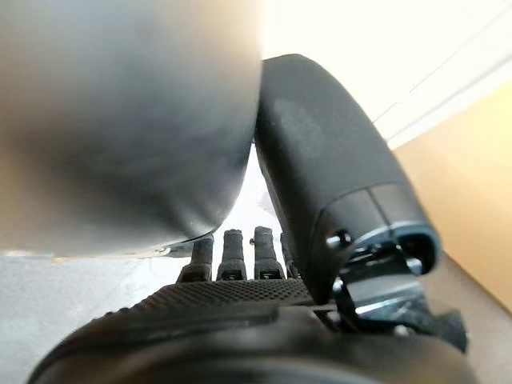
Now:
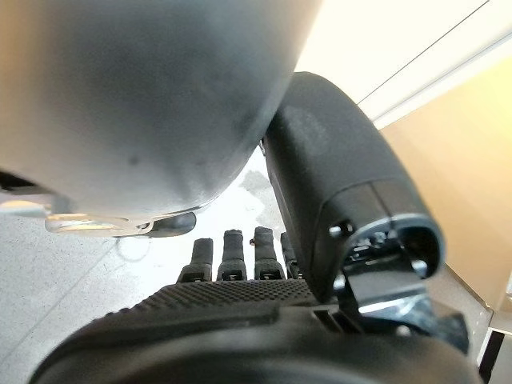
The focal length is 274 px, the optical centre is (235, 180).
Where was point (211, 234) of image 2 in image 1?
hidden
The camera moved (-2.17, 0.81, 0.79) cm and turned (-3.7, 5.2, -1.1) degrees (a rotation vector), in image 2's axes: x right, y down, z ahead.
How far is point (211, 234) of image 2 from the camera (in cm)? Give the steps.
Match in image 1: hidden, so can't triangulate
Depth ~ 77.5 cm
